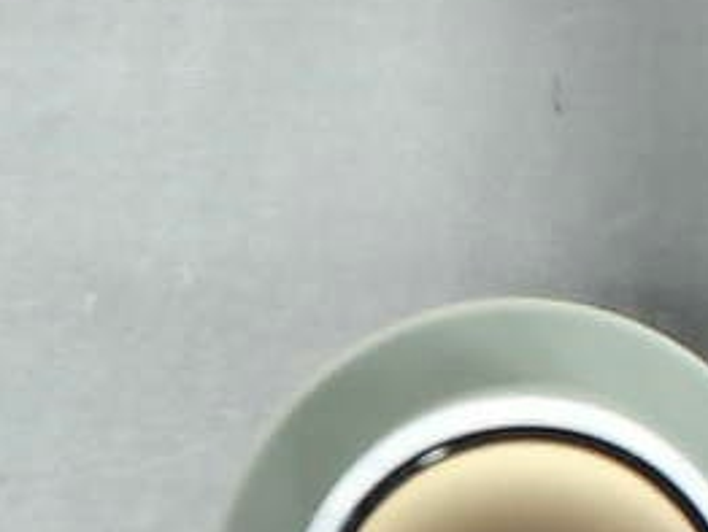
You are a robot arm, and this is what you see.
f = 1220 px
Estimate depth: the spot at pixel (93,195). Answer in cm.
Somewhere near 50 cm.
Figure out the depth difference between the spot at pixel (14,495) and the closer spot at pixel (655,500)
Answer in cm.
36 cm behind.
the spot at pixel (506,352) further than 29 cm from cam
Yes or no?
No.
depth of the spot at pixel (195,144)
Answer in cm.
About 50 cm from the camera.
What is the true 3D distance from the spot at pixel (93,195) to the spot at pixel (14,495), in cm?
About 12 cm apart.
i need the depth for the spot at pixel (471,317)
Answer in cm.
The depth is 13 cm.
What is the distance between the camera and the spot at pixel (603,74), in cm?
Its depth is about 48 cm.
